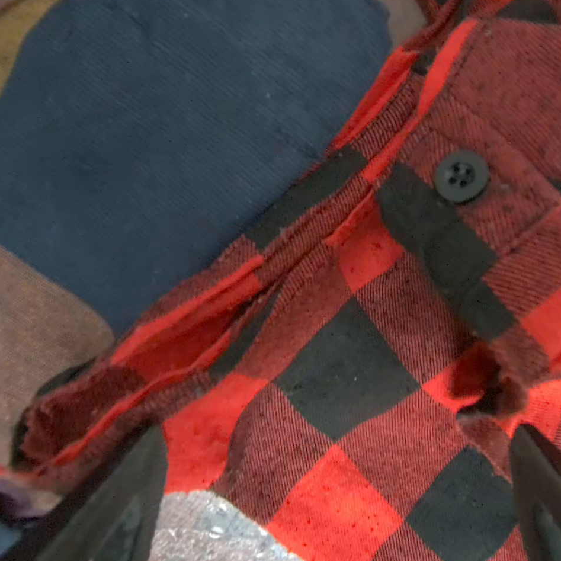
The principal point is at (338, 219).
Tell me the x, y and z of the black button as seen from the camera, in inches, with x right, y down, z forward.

(1.1, -0.4, 3.6)

